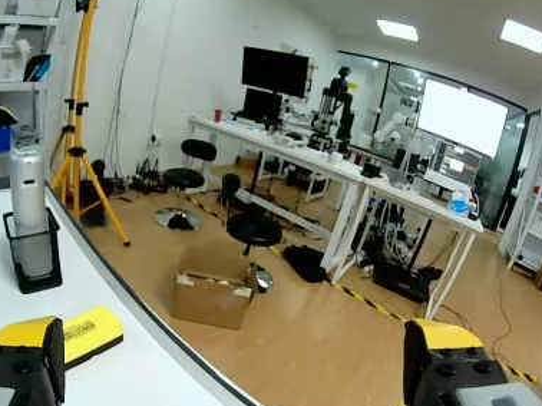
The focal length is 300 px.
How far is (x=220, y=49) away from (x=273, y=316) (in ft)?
9.471

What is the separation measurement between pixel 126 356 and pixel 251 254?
5.969ft

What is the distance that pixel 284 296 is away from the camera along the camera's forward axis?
1752mm

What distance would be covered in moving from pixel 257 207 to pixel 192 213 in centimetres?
62.0

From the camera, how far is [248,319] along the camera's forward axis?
4.900ft

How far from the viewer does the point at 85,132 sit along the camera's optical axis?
2214 millimetres

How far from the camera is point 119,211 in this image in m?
2.179

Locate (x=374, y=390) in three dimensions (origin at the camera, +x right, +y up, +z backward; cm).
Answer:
(51.4, -87.6, -116.5)

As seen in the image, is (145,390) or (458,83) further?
(458,83)

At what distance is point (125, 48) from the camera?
2.217 metres

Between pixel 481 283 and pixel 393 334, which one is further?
pixel 481 283

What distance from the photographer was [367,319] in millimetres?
1687

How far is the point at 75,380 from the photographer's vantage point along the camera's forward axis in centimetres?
23.5

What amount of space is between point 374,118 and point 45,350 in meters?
5.938

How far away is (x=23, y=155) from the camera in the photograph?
0.272 metres

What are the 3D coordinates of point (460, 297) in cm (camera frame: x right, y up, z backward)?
(163.7, -80.1, -211.6)

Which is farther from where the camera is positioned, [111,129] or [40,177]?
[111,129]
